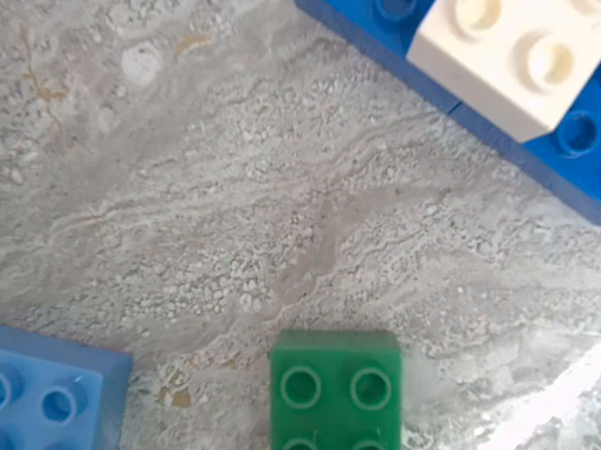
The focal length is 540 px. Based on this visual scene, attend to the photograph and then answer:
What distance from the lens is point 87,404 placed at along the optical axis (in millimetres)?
132

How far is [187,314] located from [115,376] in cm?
2.4

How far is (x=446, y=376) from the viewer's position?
0.144 metres

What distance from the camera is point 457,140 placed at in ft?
0.466

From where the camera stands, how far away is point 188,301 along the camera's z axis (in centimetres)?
14.9

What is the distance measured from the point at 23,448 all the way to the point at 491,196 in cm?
13.3

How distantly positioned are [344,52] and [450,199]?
0.045m

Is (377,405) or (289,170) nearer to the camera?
(377,405)

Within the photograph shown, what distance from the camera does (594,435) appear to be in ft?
0.463

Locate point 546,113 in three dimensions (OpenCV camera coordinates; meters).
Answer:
(0.046, -0.019, 0.103)

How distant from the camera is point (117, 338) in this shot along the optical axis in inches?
5.93

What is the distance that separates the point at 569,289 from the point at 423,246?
0.130ft

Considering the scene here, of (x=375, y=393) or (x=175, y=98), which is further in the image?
(x=175, y=98)

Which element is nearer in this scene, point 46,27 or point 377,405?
point 377,405

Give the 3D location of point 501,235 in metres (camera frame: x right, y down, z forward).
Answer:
(0.053, 0.003, 0.142)

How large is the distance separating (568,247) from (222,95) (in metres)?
0.098

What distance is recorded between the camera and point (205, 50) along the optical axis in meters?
0.147

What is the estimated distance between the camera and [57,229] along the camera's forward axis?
151 mm

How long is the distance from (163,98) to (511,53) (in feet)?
0.289

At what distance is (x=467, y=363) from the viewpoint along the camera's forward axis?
0.470 feet

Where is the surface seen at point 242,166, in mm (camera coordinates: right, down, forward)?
(-15, -14, 147)
